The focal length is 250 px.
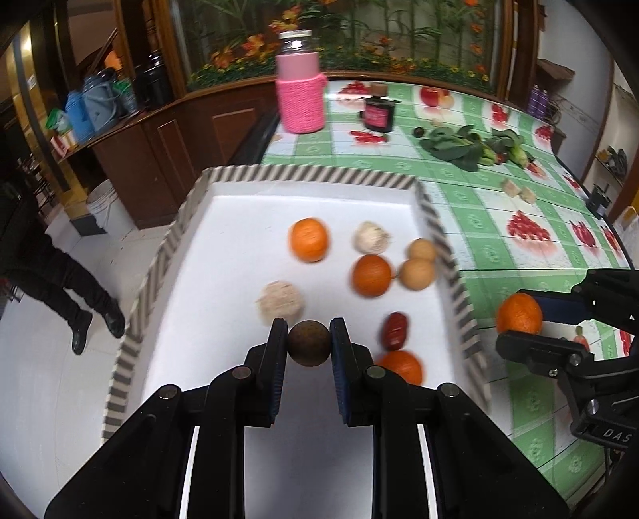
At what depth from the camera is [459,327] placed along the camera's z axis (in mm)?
145

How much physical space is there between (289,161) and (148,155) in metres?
1.15

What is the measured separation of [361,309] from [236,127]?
1.26 metres

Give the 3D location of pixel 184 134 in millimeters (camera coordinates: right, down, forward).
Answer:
(-671, -691, 1091)

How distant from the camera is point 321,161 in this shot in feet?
1.05

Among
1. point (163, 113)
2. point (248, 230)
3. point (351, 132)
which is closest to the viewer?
point (248, 230)

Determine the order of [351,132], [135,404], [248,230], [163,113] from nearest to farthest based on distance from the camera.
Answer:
[135,404] → [248,230] → [351,132] → [163,113]

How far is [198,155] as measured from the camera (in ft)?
3.97

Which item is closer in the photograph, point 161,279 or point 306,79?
point 161,279

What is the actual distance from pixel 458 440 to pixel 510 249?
0.835ft

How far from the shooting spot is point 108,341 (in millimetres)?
915

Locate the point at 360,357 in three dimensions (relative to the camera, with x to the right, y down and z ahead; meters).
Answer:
(0.021, 0.038, 0.091)

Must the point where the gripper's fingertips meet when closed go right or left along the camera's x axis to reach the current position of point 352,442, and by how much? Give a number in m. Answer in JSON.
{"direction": "right", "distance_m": 0.027}

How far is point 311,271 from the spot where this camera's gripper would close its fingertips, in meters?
0.07

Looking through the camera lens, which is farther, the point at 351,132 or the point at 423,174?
the point at 351,132

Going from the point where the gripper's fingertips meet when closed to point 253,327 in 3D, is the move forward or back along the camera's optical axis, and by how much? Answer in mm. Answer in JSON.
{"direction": "forward", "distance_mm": 36}

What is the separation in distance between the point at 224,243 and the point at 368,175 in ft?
0.50

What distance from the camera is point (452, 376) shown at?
0.448 feet

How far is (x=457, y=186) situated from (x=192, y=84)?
131.6 cm

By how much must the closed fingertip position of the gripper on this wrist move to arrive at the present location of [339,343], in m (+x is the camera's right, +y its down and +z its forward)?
(0.013, -0.001, -0.033)

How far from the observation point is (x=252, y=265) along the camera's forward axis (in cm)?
20.0

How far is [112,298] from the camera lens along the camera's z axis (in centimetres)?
99.4

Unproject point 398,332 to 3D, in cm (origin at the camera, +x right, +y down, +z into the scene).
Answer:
(5.9, 4.7, 14.9)

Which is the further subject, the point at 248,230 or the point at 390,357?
the point at 248,230

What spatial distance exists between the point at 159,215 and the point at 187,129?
1.893 feet

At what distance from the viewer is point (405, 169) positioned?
0.30 metres

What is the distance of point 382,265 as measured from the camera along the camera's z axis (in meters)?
0.17
